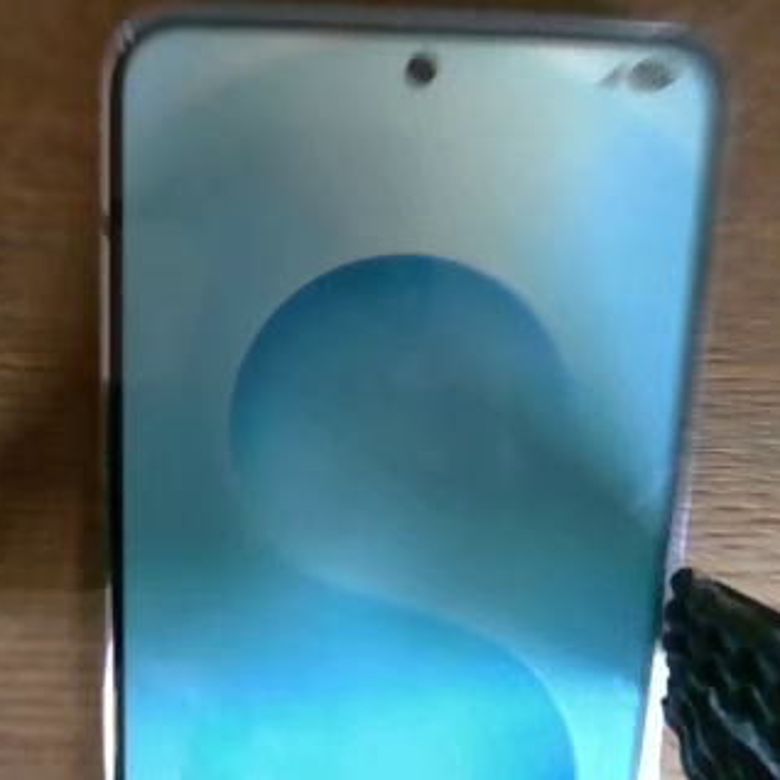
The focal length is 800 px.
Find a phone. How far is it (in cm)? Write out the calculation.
Position in the image: (410, 185)
Endpoints: (109, 394), (688, 394)
Apparent span = 688 - 109 = 579 px
Physical span: about 7.2 cm
Distance from the camera = focal length * physical span / apparent span = 800 * 7.2 / 579 = 9.9 cm
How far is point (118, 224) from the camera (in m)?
0.09
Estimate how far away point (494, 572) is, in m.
0.10
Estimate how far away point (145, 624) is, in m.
0.10
